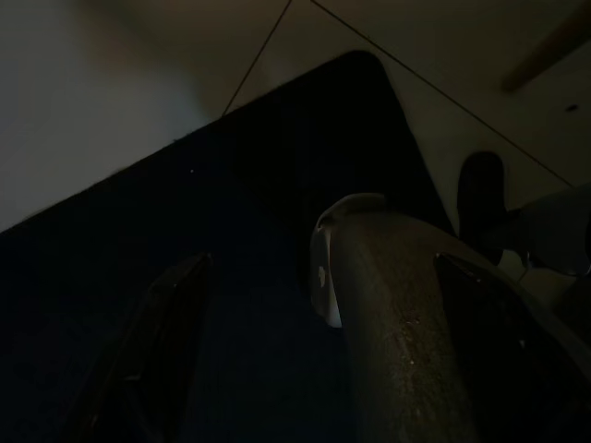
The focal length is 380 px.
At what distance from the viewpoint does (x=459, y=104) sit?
1.882 ft

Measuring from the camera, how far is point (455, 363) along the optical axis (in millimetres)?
100

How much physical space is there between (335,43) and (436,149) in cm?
22.1

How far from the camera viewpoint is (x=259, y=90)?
1.820 ft

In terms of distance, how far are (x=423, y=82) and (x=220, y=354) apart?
53.3 centimetres

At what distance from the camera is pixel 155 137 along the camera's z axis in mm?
554

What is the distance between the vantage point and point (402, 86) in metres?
0.565

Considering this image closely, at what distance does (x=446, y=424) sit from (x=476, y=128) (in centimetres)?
57.8

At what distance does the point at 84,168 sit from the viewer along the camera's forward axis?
0.554 metres

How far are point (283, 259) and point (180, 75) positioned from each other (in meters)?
0.314

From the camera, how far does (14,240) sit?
57.9 cm

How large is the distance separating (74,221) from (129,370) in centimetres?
60.5

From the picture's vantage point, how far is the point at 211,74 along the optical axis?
1.788ft

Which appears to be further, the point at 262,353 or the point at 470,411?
the point at 262,353

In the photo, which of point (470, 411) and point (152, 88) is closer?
point (470, 411)

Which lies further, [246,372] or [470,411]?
[246,372]

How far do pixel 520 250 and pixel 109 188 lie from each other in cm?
60.2

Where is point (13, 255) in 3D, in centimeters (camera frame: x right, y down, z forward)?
(-44.3, 5.4, 58.3)

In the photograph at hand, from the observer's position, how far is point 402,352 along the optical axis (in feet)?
0.370

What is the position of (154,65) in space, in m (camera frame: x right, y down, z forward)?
(-0.205, -0.221, 0.537)

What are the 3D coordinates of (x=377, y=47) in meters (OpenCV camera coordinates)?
(0.115, -0.254, 0.552)
